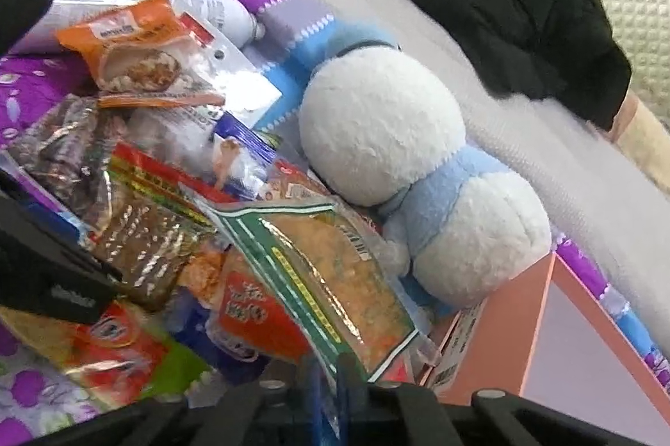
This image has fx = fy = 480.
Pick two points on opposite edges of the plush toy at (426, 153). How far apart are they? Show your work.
Real size ~ 10.1 cm
Opposite edges: (367, 208), (462, 120)
Size in pixels = sqrt((462 - 367)**2 + (208 - 120)**2) = 129 px
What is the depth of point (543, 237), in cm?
31.7
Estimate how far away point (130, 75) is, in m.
0.28
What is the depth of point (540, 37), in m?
0.68
